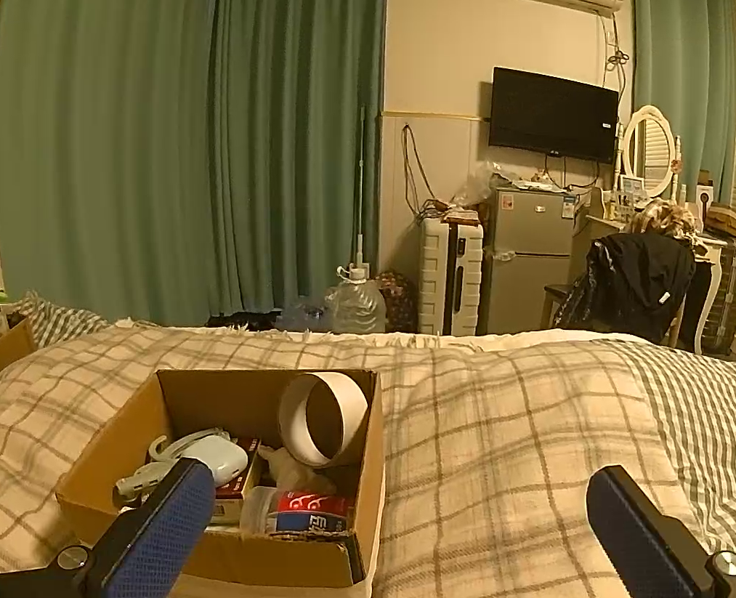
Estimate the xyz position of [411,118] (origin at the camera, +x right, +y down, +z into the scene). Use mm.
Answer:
(217, -965, 2241)

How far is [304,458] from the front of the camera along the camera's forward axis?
1.179 feet

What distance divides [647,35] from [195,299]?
9.688 feet

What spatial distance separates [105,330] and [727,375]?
1.000 metres

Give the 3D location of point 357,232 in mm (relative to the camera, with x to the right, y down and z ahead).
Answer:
(-58, -367, 2474)

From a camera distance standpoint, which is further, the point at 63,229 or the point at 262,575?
the point at 63,229

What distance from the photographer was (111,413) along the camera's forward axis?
0.432 metres

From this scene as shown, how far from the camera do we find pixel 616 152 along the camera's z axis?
7.017 feet

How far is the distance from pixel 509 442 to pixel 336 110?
2.264 metres

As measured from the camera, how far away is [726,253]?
6.191 feet

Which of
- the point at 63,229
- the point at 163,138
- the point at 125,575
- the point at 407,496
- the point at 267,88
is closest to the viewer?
the point at 125,575

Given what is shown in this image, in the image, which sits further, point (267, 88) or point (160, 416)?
point (267, 88)

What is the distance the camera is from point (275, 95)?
2272mm

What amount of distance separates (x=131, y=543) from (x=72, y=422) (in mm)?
430

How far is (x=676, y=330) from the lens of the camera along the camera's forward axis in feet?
4.919

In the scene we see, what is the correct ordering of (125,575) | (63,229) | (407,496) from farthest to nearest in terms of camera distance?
(63,229) > (407,496) > (125,575)

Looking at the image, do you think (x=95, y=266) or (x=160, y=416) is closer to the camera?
(x=160, y=416)

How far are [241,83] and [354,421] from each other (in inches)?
94.81

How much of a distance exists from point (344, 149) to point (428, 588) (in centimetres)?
231.6

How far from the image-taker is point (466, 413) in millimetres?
427

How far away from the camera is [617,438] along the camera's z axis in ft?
1.117

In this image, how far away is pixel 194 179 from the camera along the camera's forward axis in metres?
2.152

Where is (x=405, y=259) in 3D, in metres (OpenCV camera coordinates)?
(0.207, -0.217, 2.466)
